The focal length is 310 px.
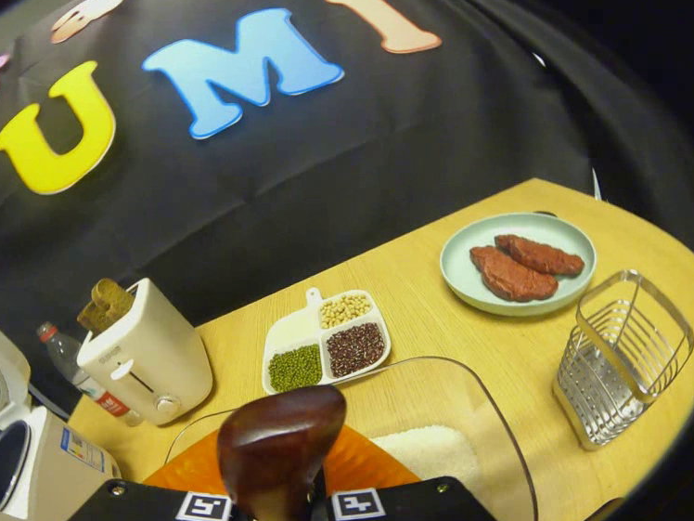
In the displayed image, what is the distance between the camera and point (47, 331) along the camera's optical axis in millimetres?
214

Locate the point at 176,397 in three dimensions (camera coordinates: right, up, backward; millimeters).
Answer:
(-194, -183, -276)

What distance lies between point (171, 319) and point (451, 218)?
0.502 m

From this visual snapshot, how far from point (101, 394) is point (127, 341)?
0.131 m

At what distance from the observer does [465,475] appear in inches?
5.67

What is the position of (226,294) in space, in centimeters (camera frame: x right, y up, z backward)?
(-24.2, -7.7, -56.8)

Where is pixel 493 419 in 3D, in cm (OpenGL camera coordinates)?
(13.0, -13.7, -19.1)

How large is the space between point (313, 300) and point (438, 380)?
9.44 inches

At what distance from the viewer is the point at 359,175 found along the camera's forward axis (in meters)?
0.556

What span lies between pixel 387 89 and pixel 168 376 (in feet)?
2.162

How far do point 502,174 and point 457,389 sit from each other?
0.578 meters

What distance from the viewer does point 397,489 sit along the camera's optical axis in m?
0.061

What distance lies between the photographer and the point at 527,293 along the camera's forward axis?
0.937 ft

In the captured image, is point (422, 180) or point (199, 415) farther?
point (422, 180)

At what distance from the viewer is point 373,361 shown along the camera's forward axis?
0.940 ft

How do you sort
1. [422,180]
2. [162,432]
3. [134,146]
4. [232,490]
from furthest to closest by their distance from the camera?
1. [422,180]
2. [134,146]
3. [162,432]
4. [232,490]

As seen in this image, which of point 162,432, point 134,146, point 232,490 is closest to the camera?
point 232,490

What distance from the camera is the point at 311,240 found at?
0.578m

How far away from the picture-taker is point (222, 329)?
1.546 ft

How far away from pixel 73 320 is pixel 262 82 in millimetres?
730

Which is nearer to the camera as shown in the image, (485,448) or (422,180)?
(485,448)

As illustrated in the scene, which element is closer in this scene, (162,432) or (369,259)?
(162,432)

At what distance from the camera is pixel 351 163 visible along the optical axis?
1.790ft
